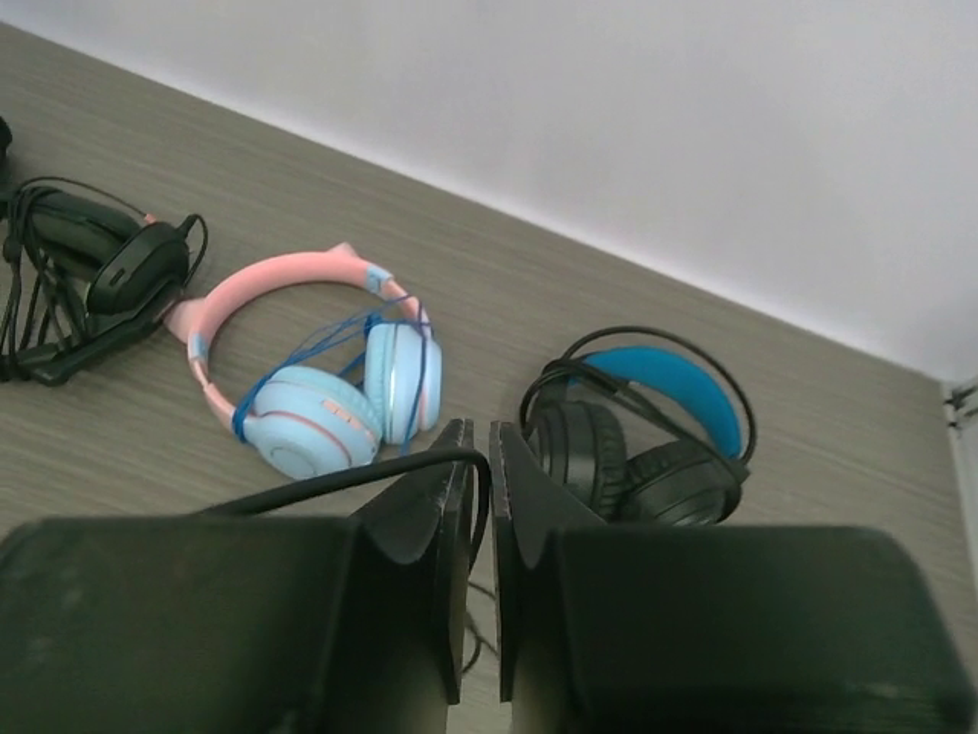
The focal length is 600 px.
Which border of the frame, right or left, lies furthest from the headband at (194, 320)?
right
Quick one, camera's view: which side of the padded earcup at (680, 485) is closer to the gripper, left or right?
left
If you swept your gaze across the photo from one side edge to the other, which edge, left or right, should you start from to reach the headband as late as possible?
right
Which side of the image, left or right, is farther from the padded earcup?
left
